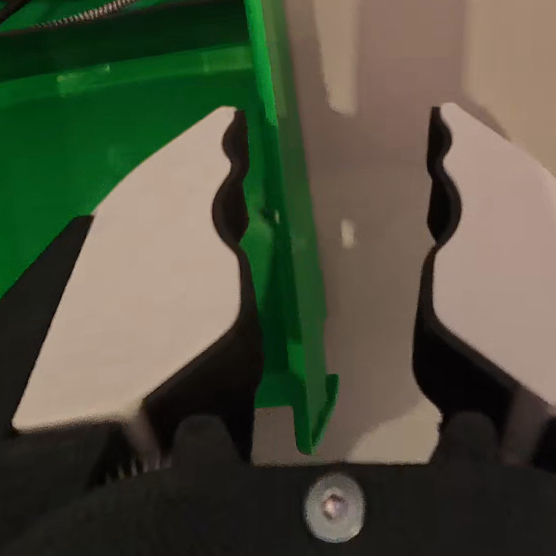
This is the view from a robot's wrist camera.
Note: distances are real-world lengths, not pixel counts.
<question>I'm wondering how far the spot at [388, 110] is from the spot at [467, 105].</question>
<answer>about 4 cm</answer>
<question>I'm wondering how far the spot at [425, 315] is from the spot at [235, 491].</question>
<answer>about 3 cm</answer>
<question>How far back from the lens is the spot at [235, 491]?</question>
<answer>about 6 cm</answer>
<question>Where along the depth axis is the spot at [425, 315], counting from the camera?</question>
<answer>about 8 cm</answer>
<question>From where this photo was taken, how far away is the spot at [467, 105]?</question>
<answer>about 22 cm</answer>
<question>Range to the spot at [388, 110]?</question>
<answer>about 22 cm</answer>
